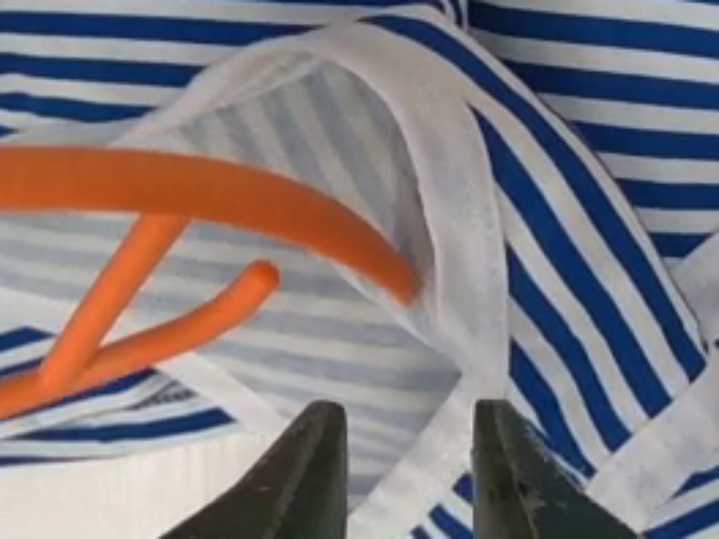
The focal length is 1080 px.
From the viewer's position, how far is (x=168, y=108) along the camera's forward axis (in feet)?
0.702

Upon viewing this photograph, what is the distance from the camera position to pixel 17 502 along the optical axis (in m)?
0.322

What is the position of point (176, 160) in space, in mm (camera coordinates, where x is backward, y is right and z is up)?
(-155, -26, 16)

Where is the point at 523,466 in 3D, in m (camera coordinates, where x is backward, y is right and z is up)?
(-0.115, 0.018, -0.021)

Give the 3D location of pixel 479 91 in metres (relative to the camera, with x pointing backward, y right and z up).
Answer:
(-0.180, 0.021, 0.030)

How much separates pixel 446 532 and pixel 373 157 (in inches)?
3.19

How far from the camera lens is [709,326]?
203 millimetres

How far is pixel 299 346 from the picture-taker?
0.809 ft

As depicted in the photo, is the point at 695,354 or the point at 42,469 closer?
the point at 695,354

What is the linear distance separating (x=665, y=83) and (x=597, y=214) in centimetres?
3.1

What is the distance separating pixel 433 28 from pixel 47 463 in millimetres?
195

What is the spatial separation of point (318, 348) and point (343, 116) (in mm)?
67

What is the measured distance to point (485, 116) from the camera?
0.180 m

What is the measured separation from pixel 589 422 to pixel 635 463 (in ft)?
0.039

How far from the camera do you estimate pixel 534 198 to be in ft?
0.597

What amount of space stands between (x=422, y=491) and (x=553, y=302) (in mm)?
56

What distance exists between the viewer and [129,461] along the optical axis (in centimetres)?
30.8

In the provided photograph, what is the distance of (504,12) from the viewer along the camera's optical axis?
0.201 m

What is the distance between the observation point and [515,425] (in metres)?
0.131
